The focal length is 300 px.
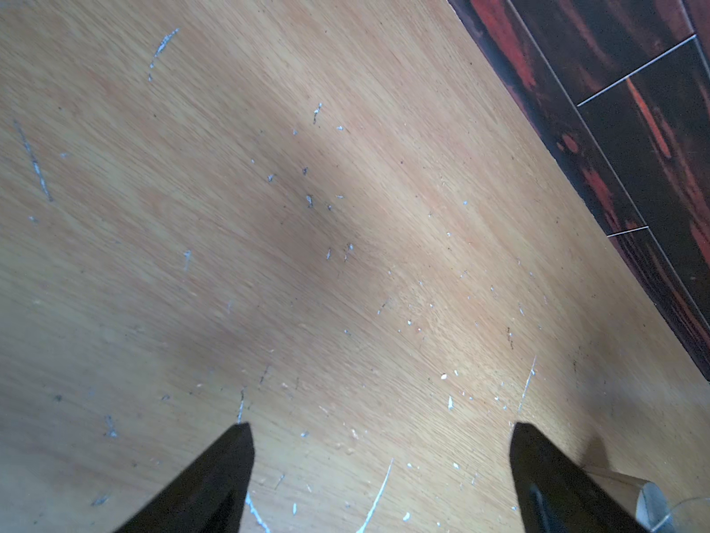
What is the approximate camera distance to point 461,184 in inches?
11.10

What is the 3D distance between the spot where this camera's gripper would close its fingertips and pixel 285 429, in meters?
0.081

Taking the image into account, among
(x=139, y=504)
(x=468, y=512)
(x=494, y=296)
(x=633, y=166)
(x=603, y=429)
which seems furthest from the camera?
(x=633, y=166)

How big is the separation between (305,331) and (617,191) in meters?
0.489

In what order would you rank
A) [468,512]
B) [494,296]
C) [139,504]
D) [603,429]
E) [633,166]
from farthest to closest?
[633,166]
[603,429]
[494,296]
[468,512]
[139,504]

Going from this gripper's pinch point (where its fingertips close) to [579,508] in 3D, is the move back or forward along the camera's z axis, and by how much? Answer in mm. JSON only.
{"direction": "back", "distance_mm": 41}

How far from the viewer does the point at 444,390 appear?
215 millimetres

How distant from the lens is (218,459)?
79 millimetres

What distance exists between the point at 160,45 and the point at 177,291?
126 mm

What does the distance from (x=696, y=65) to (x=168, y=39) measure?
0.462 meters

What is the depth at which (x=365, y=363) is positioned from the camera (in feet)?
0.619

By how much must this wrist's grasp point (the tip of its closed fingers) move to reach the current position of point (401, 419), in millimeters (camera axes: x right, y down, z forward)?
(24, 42, 98)

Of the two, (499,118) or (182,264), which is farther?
(499,118)

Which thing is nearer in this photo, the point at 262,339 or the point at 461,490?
the point at 262,339

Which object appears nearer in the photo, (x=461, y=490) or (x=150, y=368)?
(x=150, y=368)

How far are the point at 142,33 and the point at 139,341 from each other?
0.150 m

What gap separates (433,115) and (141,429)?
0.301m

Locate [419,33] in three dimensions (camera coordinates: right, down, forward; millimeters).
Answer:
(66, -221, 301)

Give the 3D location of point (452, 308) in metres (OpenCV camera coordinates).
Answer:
(0.081, 0.032, 0.238)

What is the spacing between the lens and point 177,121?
6.51 inches

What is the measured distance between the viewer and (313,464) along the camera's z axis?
16.0 centimetres

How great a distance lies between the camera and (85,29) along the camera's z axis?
0.154 meters

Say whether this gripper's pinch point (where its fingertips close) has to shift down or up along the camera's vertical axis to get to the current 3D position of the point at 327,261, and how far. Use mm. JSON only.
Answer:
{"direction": "up", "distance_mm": 54}

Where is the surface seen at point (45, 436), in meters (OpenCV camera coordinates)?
(-0.113, 0.059, 0.118)

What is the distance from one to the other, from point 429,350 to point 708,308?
0.612 m

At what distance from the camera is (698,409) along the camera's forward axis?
50.9 centimetres

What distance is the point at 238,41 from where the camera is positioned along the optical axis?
194mm
